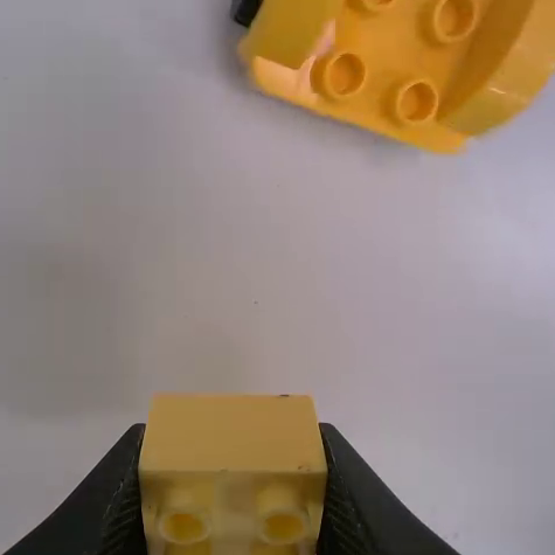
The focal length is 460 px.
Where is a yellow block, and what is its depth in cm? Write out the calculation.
Position in the image: (425, 73)
Endpoints: (251, 76), (549, 76)
Size in pixels = 549 - 251 = 298 px
Physical size ≈ 5.6 cm
Distance = focal length × physical size / size in pixels = 460 × 5.6 / 298 = 8.6 cm
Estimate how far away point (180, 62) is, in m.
0.103
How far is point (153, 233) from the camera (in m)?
0.119
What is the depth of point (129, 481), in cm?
7.3
